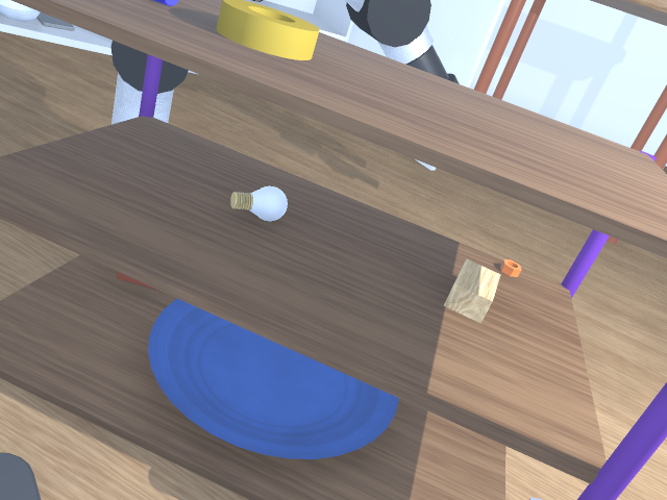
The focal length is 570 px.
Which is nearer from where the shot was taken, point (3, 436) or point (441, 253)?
point (3, 436)

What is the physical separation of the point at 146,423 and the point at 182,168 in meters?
0.218

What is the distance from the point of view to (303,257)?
0.430 metres

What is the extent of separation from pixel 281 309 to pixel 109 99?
0.818 meters

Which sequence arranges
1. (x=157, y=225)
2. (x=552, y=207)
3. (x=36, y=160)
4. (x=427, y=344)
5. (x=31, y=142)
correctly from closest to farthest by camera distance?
(x=552, y=207)
(x=427, y=344)
(x=157, y=225)
(x=36, y=160)
(x=31, y=142)

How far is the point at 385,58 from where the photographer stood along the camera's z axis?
0.492 meters

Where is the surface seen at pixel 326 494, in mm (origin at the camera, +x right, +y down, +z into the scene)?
(-5, 181, 419)

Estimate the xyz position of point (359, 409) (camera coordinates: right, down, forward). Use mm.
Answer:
(22, 139, 491)

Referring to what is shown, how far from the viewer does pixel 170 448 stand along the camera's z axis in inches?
16.22

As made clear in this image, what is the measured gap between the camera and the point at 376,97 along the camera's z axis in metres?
0.340

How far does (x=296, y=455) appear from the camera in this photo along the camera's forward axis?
0.413 m

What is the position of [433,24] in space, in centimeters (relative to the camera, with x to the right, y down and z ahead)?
(21.3, -48.4, 121.2)

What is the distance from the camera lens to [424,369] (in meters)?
0.354

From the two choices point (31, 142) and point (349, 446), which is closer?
point (349, 446)

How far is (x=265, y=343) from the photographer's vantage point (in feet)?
1.777

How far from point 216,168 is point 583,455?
377 millimetres

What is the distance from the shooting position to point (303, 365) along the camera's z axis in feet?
1.743

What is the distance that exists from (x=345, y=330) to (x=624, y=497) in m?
0.357

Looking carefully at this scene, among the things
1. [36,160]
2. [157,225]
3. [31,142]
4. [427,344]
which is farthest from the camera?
[31,142]

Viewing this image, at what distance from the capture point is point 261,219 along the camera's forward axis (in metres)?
0.464

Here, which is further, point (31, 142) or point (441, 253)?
point (31, 142)

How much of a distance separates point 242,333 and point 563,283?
0.309 m

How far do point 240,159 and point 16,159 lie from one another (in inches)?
7.94
